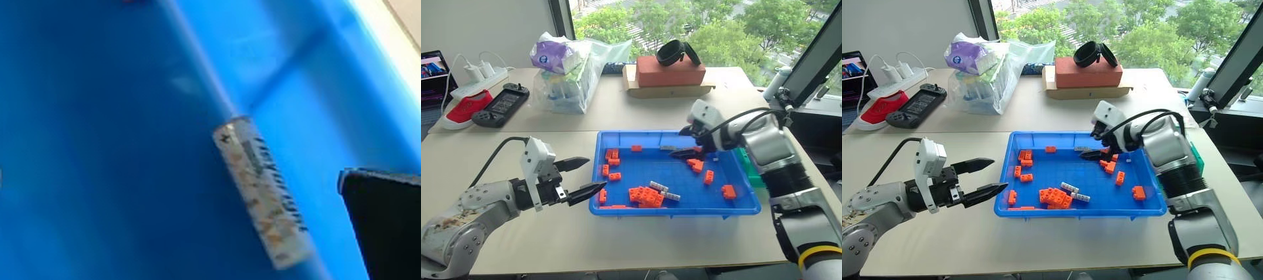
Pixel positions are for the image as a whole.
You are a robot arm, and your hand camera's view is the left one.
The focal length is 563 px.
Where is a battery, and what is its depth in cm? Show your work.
Position in the image: (263, 192)
Edges: (231, 121), (298, 263)
Apparent size = √((298 - 231)² + (263 - 121)²) = 157 px
Actual size ≈ 4.6 cm
Distance from the camera = focal length · actual size / apparent size = 563 · 4.6 / 157 = 16.5 cm
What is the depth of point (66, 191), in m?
0.167
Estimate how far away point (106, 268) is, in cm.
16.1
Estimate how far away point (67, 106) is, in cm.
17.6
